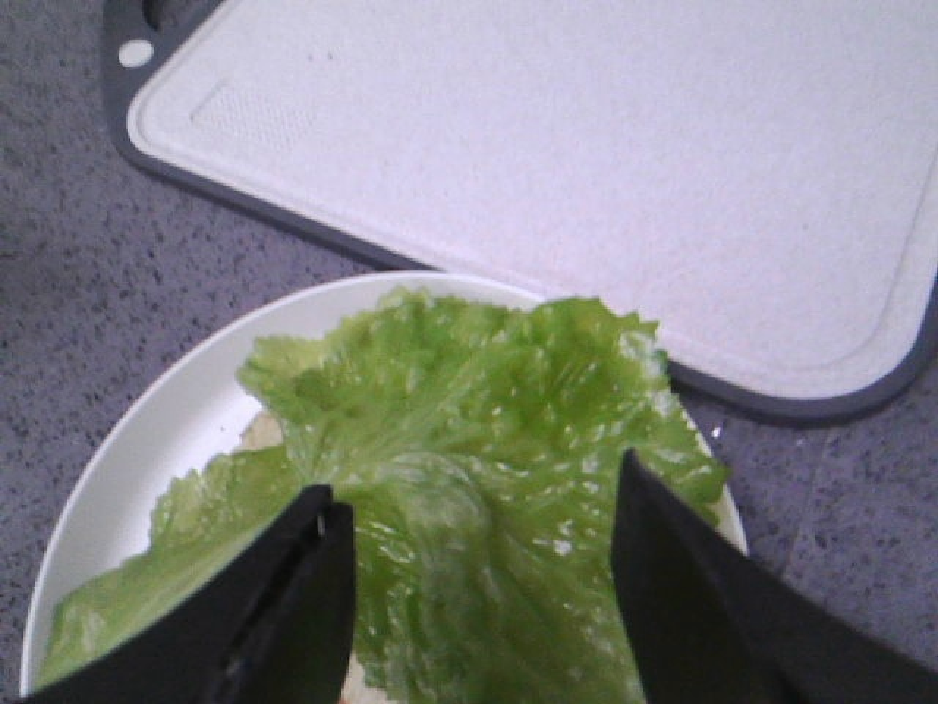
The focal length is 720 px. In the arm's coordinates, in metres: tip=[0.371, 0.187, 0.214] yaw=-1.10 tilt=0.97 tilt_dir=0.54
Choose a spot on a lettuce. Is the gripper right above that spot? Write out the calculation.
Lettuce: pixel (469, 484)
Spot straight below the gripper: (510, 613)
Gap right in the picture ~ -0.007 m
Gap up in the picture ~ 0.027 m
Picture right, in the arm's axes = (cos(yaw), sin(yaw)) = (cos(-1.10), sin(-1.10)) = (0.454, -0.891)
Picture up, in the arm's axes = (-sin(yaw), cos(yaw)) = (0.891, 0.454)
Move = gap right * picture right + gap up * picture up = -0.007 * (0.454, -0.891) + 0.027 * (0.891, 0.454) = (0.021, 0.018) m
Target = tip + move = (0.371, 0.187) + (0.021, 0.018) = (0.392, 0.205) m
Distance to move = sqrt(0.021**2 + 0.018**2) = 0.028 m
Lined up (within 0.02 m)? 0.028 >= 0.02, so no
